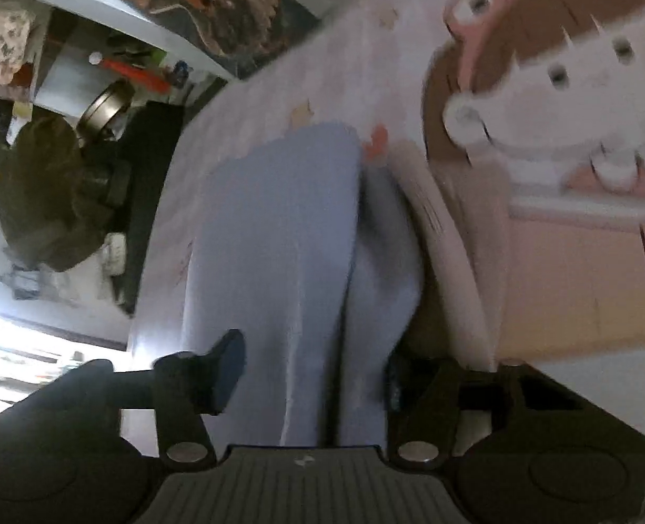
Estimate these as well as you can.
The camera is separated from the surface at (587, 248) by 12.3 cm.
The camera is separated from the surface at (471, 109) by 18.0 cm.
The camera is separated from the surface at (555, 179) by 13.9 cm.
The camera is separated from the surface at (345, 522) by 4.4 cm.
